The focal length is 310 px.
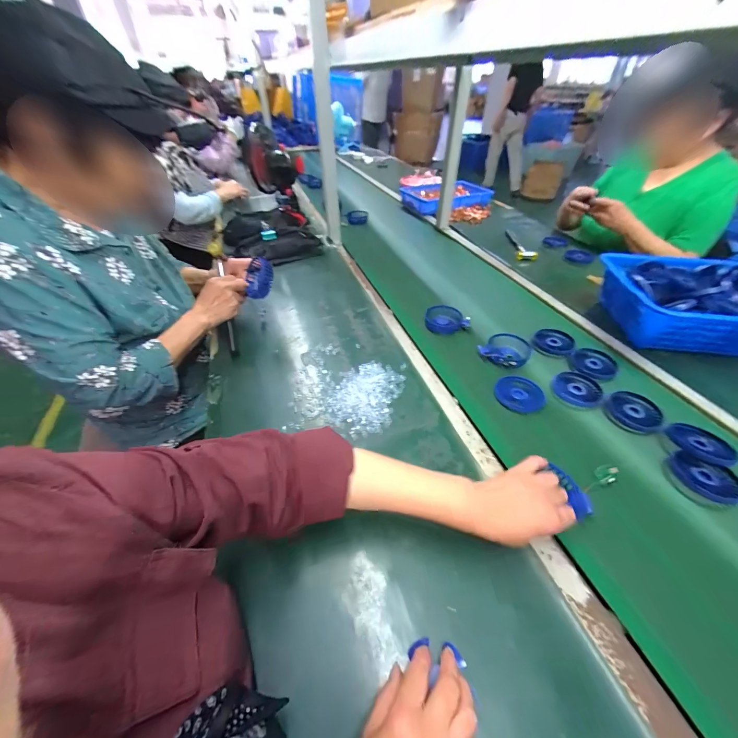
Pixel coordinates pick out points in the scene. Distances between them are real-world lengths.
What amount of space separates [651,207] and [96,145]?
140.6 centimetres

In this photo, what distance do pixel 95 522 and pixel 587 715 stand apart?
461 millimetres

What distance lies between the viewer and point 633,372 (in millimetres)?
647

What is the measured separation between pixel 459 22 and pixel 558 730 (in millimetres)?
751

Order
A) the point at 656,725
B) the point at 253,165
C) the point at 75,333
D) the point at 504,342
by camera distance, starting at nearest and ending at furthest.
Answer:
the point at 656,725 < the point at 75,333 < the point at 504,342 < the point at 253,165

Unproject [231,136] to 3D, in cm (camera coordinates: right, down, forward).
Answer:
(-77.5, -131.5, 176.3)

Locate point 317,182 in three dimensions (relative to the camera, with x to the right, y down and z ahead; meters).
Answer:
(-0.286, -1.024, 1.717)

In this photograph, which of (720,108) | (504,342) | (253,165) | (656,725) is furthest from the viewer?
(253,165)

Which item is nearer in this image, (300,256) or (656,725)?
(656,725)

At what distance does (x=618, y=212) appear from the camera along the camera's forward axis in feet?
3.15

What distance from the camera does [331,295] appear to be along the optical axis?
87.4 cm

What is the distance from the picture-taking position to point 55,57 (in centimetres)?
39.7

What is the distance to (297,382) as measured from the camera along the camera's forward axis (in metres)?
0.63

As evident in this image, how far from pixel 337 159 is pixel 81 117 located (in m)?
2.08

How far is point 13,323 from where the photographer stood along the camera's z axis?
44.2 cm

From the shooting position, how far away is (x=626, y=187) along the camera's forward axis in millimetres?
1035

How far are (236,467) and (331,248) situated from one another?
91.8cm

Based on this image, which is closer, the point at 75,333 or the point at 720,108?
the point at 75,333

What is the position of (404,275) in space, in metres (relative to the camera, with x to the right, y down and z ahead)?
(0.114, -0.302, 1.005)

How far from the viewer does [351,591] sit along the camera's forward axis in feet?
1.25

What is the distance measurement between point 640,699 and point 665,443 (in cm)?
36.7

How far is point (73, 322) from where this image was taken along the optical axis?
476 millimetres
